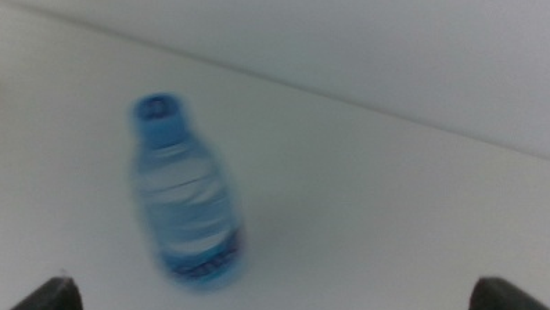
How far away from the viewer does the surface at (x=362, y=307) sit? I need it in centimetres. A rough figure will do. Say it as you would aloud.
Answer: Forty-four centimetres
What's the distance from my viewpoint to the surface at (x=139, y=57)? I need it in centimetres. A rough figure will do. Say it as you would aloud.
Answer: Sixty-four centimetres
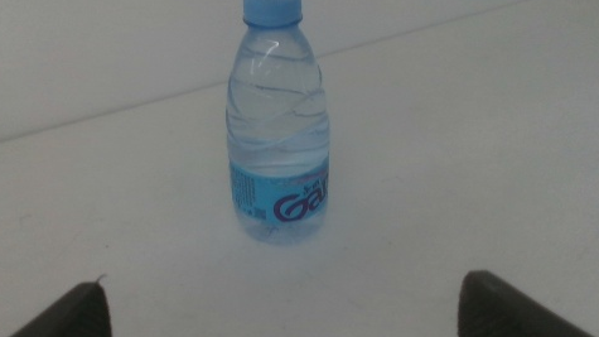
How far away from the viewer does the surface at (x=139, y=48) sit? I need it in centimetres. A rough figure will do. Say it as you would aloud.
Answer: Fifty-two centimetres
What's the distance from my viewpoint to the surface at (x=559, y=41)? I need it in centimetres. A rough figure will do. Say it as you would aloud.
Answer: Sixty-three centimetres
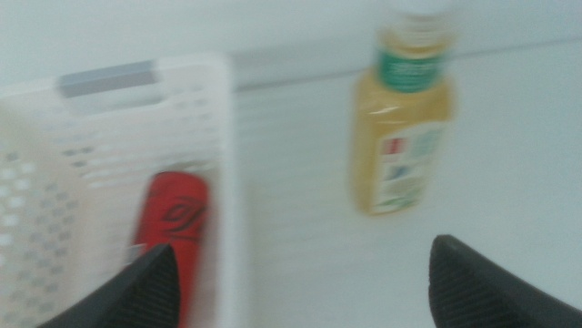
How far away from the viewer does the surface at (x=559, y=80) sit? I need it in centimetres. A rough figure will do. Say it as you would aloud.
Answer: Forty-four centimetres
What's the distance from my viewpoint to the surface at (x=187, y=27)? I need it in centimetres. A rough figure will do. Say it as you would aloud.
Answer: Forty-two centimetres
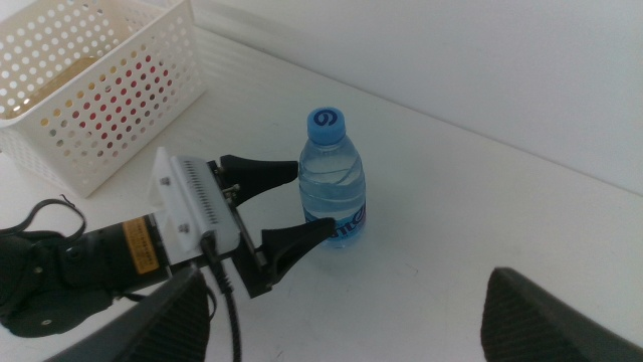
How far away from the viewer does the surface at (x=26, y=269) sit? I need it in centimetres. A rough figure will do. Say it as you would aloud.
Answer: Thirty centimetres
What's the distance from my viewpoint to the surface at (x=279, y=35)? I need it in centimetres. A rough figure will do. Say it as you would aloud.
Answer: Sixty-eight centimetres
